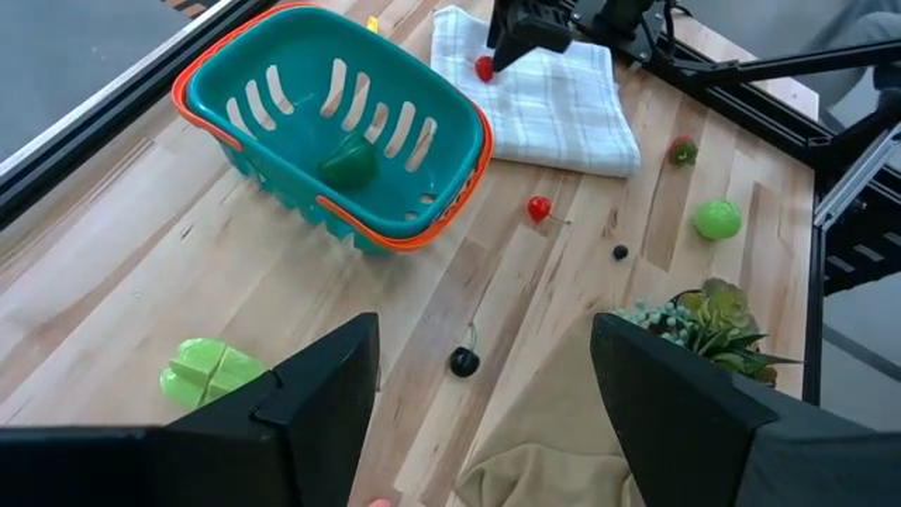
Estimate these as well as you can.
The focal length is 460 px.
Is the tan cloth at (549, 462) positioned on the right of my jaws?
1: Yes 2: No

1

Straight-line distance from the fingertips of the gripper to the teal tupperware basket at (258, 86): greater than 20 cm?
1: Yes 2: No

1

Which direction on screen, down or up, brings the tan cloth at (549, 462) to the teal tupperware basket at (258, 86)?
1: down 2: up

2

